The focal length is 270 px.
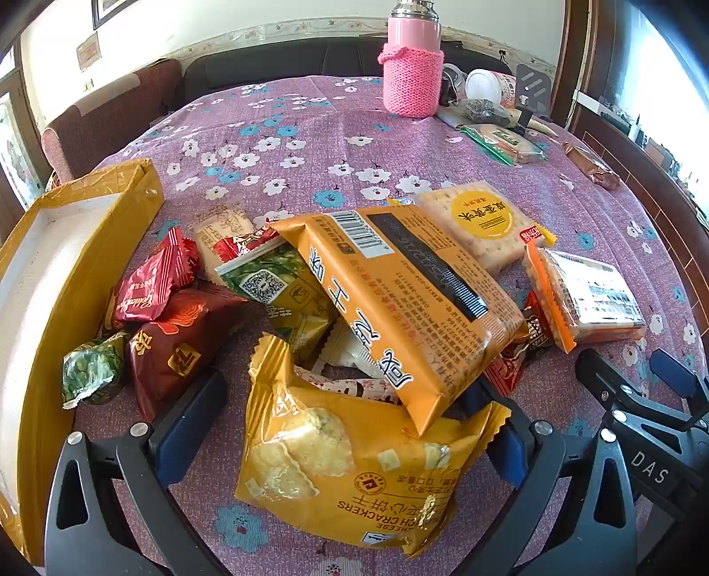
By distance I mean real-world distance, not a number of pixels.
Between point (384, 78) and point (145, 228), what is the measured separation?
1.101 ft

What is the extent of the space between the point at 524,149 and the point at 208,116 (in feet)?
1.552

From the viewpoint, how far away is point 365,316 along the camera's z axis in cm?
7.8

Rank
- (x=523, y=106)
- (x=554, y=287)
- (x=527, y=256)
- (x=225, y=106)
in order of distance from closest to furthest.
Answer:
1. (x=554, y=287)
2. (x=527, y=256)
3. (x=523, y=106)
4. (x=225, y=106)

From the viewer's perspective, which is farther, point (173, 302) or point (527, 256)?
point (527, 256)

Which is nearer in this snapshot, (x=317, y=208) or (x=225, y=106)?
(x=317, y=208)

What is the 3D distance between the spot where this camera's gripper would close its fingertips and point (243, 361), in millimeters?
46

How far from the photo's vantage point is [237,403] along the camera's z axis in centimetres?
10.5

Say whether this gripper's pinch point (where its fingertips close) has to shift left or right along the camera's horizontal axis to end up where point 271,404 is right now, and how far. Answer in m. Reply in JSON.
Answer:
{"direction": "left", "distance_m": 0.020}

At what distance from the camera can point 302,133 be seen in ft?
0.777

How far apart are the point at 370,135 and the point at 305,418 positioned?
0.872 feet

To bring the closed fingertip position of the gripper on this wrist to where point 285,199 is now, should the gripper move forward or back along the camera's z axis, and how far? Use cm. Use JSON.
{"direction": "forward", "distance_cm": 5.5}

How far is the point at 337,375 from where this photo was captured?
0.365 feet

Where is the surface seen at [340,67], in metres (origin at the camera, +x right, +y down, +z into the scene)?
(-0.003, -1.070, 0.988)

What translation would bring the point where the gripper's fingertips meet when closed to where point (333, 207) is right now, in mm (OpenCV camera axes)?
(-5, -91, 48)

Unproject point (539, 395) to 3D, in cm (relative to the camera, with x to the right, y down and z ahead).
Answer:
(9.8, 5.2, 10.2)

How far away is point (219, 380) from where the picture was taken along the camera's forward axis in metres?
0.101

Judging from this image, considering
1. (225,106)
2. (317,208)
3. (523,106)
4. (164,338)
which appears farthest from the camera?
(225,106)

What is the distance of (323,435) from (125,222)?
187 millimetres

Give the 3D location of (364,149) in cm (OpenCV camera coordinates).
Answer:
(2.1, -12.9, 22.6)

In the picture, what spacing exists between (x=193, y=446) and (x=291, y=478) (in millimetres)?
40

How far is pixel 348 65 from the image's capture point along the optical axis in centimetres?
97.9

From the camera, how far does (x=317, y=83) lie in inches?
16.21

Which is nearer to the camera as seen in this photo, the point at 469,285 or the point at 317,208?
the point at 469,285

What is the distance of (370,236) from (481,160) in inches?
8.30

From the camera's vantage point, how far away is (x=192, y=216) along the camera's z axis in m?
0.179

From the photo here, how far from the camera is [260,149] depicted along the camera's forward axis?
0.745 ft
